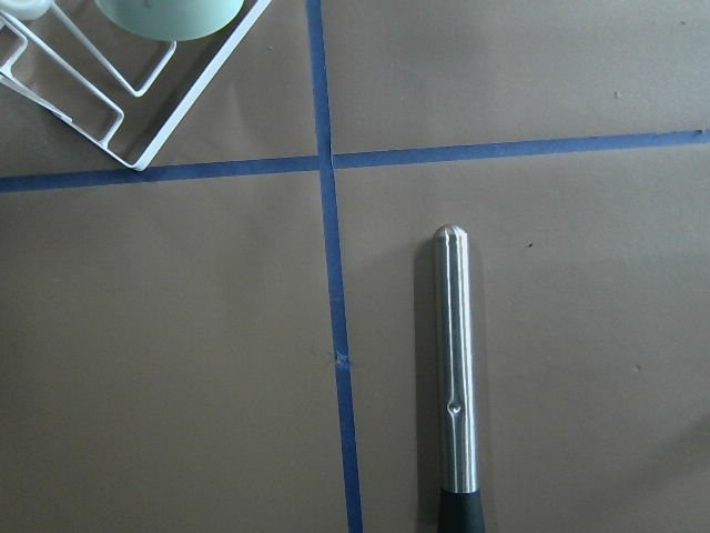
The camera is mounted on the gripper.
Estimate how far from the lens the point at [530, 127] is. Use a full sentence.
The range from the camera to the point at [530, 127] is 35.6 cm.

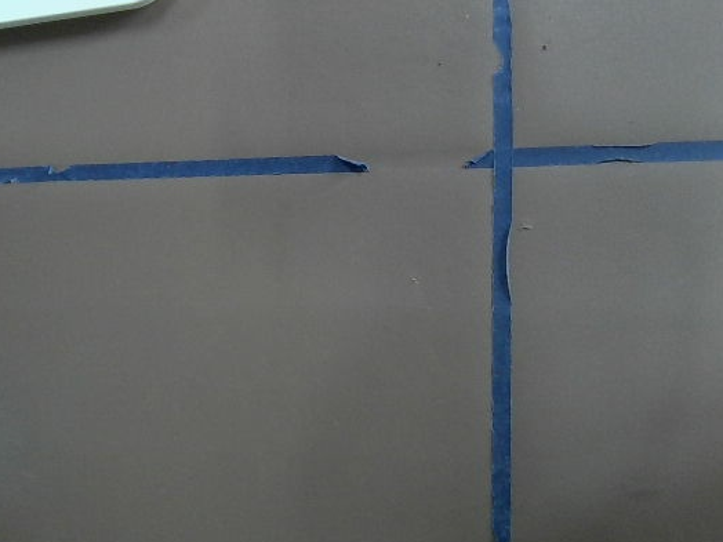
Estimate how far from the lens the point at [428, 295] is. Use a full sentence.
The range from the camera to the point at [428, 295] is 34.3 cm.

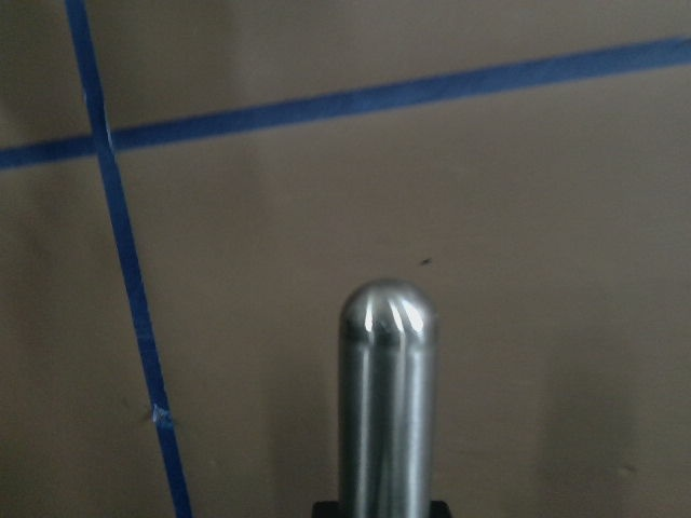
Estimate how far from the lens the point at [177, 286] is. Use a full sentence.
The range from the camera to the point at [177, 286] is 23.1 cm.

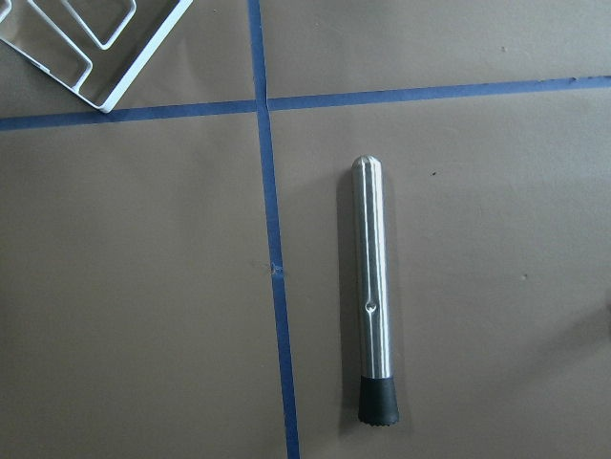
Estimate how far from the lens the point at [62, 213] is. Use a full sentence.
The range from the camera to the point at [62, 213] is 34.7 cm.

